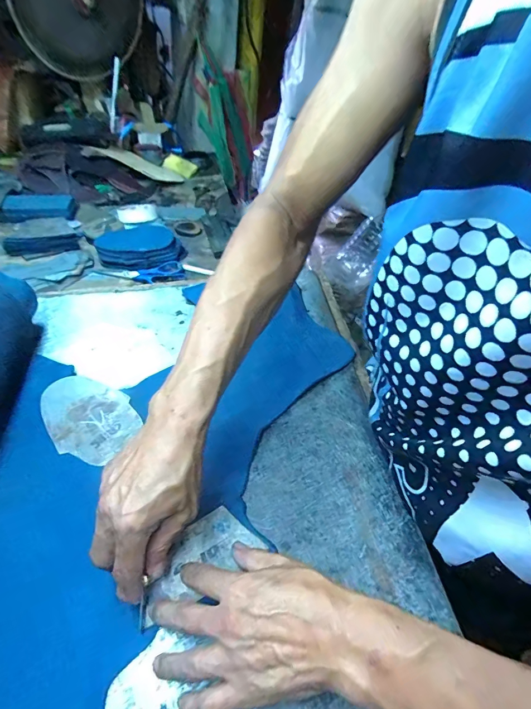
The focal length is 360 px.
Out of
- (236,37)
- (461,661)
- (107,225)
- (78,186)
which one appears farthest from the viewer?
(236,37)

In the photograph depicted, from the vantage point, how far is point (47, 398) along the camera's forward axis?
1.435 feet

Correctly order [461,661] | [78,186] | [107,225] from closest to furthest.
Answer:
[461,661], [107,225], [78,186]

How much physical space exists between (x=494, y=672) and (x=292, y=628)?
0.378ft

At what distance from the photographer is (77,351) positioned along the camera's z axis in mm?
498

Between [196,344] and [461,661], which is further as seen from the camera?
[196,344]

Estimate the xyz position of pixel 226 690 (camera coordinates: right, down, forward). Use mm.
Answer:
(-26, 223, 243)

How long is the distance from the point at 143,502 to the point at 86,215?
2.432 feet

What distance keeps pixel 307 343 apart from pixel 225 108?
842mm

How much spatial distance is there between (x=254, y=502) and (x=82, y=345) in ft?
1.054

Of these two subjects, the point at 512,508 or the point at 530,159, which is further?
the point at 512,508

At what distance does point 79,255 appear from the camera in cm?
68.4

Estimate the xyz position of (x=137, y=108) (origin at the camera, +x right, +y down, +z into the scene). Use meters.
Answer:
(-0.365, -0.701, 1.040)

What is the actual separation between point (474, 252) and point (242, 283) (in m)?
0.188

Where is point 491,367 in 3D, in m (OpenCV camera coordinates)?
(0.130, 0.007, 0.209)

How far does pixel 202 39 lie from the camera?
973 mm

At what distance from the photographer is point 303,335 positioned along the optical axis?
531 mm

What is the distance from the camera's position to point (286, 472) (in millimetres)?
402

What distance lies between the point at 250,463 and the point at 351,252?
1.313 ft

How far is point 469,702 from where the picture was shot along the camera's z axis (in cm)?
18.9

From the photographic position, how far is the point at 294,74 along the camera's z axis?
1.830 meters

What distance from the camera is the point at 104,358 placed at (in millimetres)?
491

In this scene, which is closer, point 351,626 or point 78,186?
point 351,626
